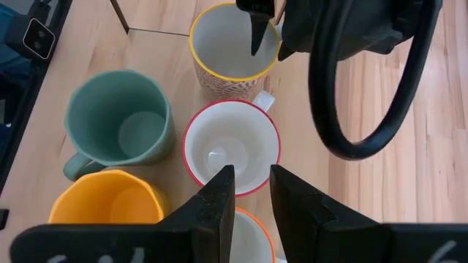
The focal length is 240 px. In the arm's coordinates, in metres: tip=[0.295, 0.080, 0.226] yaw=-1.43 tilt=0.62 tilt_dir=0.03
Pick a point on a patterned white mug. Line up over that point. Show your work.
Patterned white mug: pixel (215, 33)
Where the gripper would land: (225, 188)
Error right in the image ≈ -0.021 m
Error up in the image ≈ 0.160 m
Image right, in the arm's axes = (cos(yaw), sin(yaw)) = (cos(-1.43), sin(-1.43)) = (0.140, -0.990)
Image up, in the arm's axes = (-sin(yaw), cos(yaw)) = (0.990, 0.140)
Move = error right · image right + error up · image up = -0.021 · (0.140, -0.990) + 0.160 · (0.990, 0.140) = (0.155, 0.043) m
Target = tip + move = (0.295, 0.080) + (0.155, 0.043) = (0.450, 0.123) m
Length of the move = √(0.155² + 0.043²) = 0.161 m
Lined up before moving (within 0.02 m)? 0.161 ≥ 0.02, so no
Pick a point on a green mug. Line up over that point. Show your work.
Green mug: pixel (119, 123)
Where the gripper would land: (225, 188)
Error right in the image ≈ -0.136 m
Error up in the image ≈ 0.074 m
Image right, in the arm's axes = (cos(yaw), sin(yaw)) = (cos(-1.43), sin(-1.43)) = (0.140, -0.990)
Image up, in the arm's axes = (-sin(yaw), cos(yaw)) = (0.990, 0.140)
Move = error right · image right + error up · image up = -0.136 · (0.140, -0.990) + 0.074 · (0.990, 0.140) = (0.054, 0.145) m
Target = tip + move = (0.295, 0.080) + (0.054, 0.145) = (0.349, 0.225) m
Length of the move = √(0.054² + 0.145²) = 0.155 m
Lined up before moving (within 0.02 m)? 0.155 ≥ 0.02, so no
